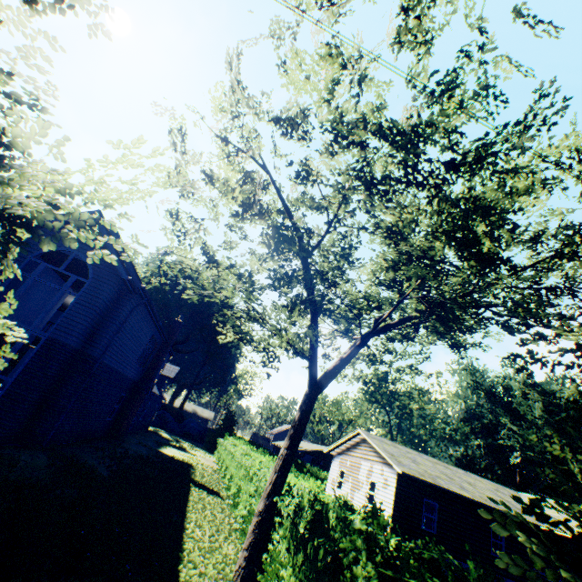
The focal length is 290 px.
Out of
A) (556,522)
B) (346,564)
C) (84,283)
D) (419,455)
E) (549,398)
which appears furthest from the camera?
(549,398)

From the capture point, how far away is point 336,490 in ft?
79.7

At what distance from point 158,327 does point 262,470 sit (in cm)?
1151

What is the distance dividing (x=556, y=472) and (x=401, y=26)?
628 cm

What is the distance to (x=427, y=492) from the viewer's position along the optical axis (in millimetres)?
18531

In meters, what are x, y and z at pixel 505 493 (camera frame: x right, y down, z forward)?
(16.90, 15.97, 22.97)

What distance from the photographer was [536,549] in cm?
199

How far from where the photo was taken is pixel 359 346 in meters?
10.4

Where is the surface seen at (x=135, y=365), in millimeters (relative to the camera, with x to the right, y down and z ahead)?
(-9563, 4545, 17844)

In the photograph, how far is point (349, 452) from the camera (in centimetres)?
2492

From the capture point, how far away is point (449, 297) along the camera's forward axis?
1020 cm

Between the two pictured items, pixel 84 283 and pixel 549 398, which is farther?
pixel 549 398

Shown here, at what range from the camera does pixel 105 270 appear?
12281mm

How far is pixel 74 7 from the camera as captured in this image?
7.68 feet

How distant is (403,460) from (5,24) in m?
24.2

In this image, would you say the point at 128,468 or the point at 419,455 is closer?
the point at 128,468

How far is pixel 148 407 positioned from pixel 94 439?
499 inches

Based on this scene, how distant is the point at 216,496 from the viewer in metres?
14.3

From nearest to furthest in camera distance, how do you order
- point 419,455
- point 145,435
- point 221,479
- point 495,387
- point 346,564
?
point 346,564
point 221,479
point 419,455
point 145,435
point 495,387

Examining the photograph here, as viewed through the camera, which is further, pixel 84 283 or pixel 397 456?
pixel 397 456

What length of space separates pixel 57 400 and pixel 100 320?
3.28 metres

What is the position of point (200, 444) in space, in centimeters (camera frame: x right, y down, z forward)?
(-1256, 2128, 4041)

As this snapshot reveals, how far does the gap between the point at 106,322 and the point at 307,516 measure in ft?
35.9
